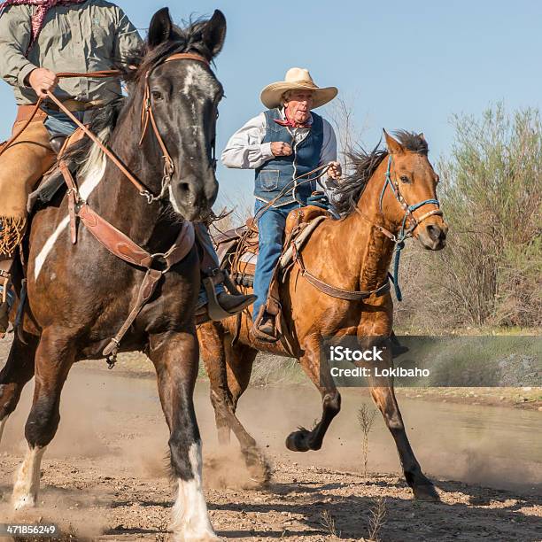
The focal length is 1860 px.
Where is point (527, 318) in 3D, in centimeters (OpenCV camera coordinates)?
(506, 94, 3677)

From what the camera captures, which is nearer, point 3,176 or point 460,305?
point 3,176

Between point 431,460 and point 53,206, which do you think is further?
point 431,460

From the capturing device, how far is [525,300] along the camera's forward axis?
37.1m

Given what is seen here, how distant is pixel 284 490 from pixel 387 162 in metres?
3.37

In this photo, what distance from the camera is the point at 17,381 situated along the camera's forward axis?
1250 cm

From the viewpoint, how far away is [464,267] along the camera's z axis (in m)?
38.7

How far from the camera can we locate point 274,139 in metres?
18.8

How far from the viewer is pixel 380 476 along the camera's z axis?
17.9m

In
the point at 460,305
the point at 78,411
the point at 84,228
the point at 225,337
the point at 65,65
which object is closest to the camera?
the point at 84,228

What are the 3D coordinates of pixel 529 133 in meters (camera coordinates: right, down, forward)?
(5.25, -2.80, 37.90)

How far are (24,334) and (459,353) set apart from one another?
1957 cm

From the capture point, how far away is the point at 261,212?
18675mm

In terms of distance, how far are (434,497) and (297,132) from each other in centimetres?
539

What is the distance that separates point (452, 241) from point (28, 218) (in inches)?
1107

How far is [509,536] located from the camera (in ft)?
39.7

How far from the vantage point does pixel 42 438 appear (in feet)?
34.6

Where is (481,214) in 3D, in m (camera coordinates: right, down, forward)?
(4.34, -1.16, 38.42)

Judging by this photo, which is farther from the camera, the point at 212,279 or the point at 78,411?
the point at 78,411

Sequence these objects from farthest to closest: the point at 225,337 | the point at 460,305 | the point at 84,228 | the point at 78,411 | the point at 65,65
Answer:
the point at 460,305
the point at 78,411
the point at 225,337
the point at 65,65
the point at 84,228

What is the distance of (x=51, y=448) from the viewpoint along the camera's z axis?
763 inches

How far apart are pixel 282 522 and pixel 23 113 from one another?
3.37 meters

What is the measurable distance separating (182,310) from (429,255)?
29.1 meters
